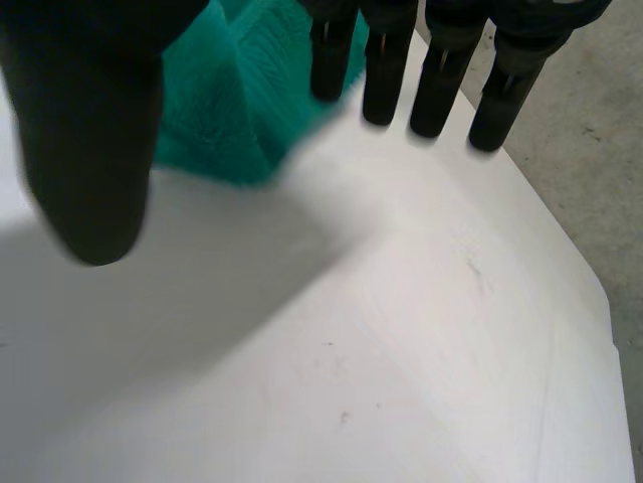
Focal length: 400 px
Q1. Depth to pixel (436,468), please. Answer in centimeters. No need to be exact. Answer in JSON.
A1. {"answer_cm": 20}

Q2. Which is nearest the camera out of pixel (502,197) and pixel (20,427)? Answer in JSON.
A2. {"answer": "pixel (20,427)"}

Q3. depth of pixel (323,267)
Answer in centimeters. No need to be exact. Answer in JSON.
A3. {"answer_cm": 22}

Q4. Is the camera more than 5.7 cm away from pixel (127,358)? Answer in JSON.
A4. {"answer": true}

Q5. Pixel (572,104) vs pixel (470,248), which is nearer the lens? Answer in JSON.
A5. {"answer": "pixel (470,248)"}

